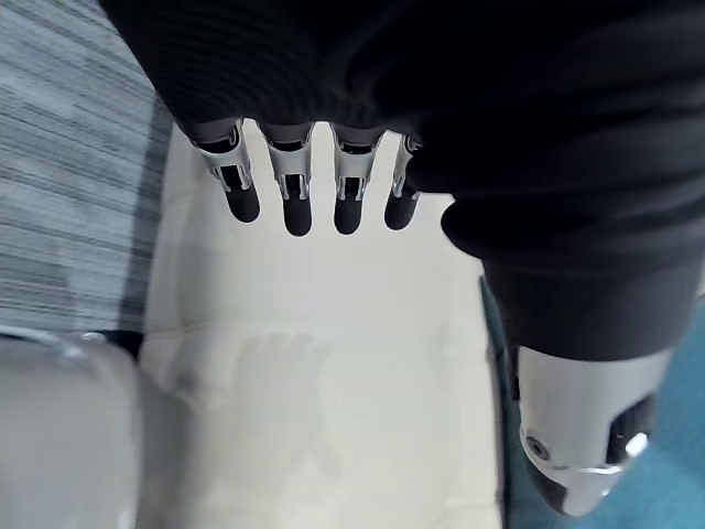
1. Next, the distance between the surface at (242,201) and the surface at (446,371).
36.8 cm.
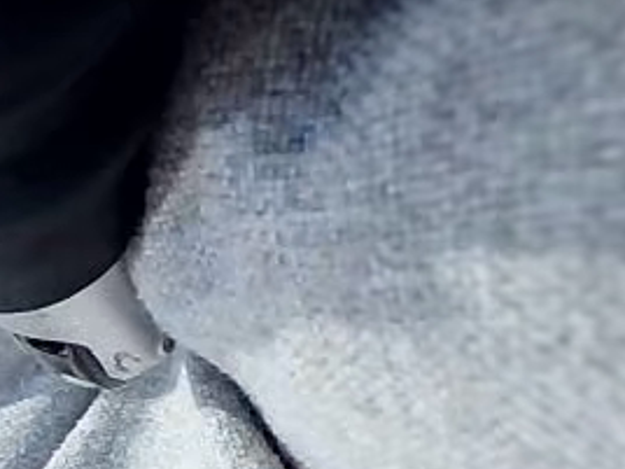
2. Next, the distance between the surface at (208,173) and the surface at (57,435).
6.8 cm.
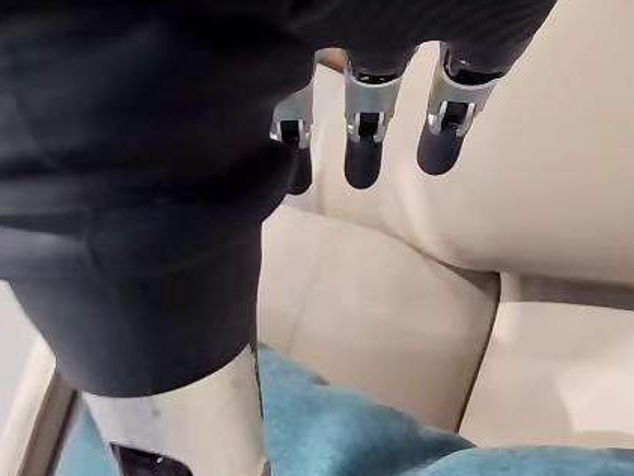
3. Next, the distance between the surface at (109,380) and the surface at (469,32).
7.8 cm.
